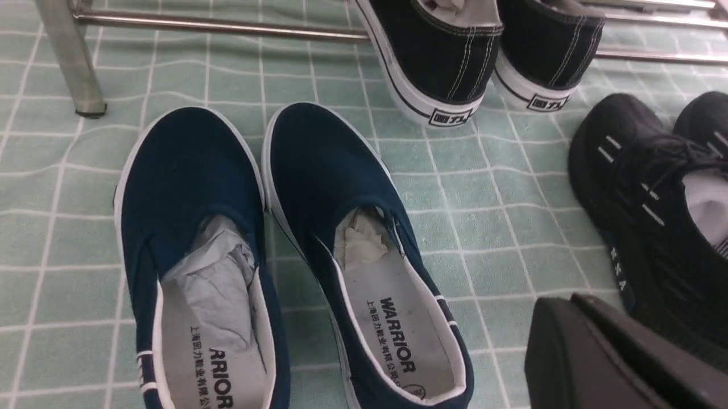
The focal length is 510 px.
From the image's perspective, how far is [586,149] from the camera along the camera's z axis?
46.9 centimetres

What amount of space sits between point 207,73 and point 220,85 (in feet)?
0.061

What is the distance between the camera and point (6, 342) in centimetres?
30.2

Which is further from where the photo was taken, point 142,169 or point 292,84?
point 292,84

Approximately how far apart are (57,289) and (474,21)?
0.321 meters

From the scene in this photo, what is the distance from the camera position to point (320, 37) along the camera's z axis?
0.454 metres

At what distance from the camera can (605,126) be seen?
1.532ft

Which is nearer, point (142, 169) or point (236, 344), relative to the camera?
point (236, 344)

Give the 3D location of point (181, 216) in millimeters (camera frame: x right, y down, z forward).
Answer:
(-106, 3, 293)

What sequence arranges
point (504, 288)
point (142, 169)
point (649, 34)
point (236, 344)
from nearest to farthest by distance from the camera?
point (236, 344), point (142, 169), point (504, 288), point (649, 34)

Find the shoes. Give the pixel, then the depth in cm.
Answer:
(324, 171), 33.0 cm

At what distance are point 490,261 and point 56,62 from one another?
40.2 cm

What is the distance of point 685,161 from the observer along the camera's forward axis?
1.243ft

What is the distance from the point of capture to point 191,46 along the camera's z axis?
0.486m

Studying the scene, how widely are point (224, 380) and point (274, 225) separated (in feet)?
0.424

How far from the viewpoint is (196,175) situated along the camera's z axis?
0.316 m

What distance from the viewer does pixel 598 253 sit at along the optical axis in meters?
0.431

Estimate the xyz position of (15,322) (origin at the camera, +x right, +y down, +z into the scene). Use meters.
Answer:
(-0.212, 0.067, 0.310)
